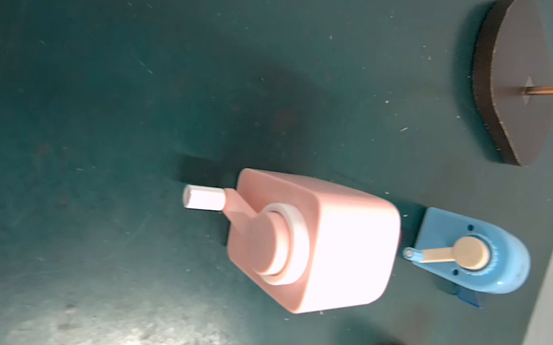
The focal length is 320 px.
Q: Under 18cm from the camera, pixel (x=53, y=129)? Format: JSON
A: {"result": true}
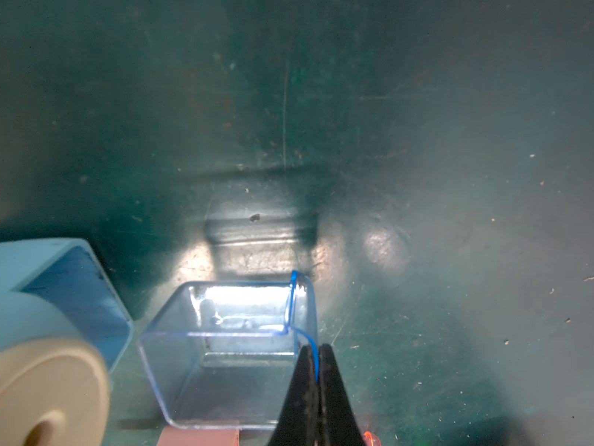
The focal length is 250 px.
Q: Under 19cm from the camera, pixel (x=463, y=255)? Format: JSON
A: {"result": true}
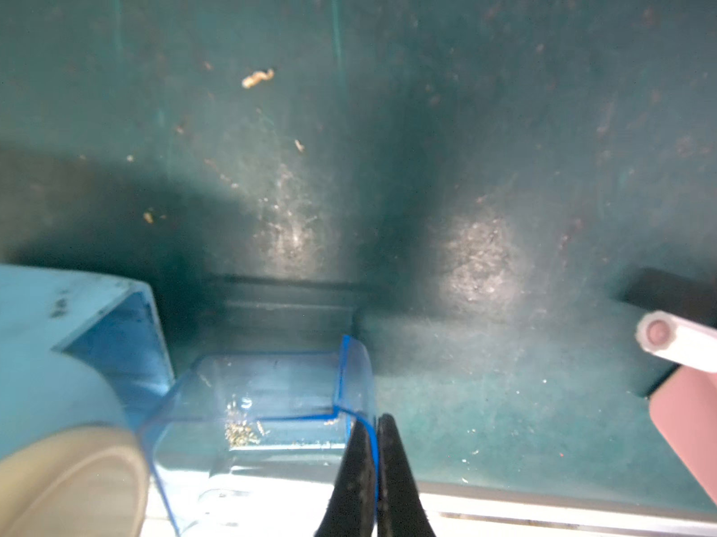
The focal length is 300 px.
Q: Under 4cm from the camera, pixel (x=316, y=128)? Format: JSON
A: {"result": false}
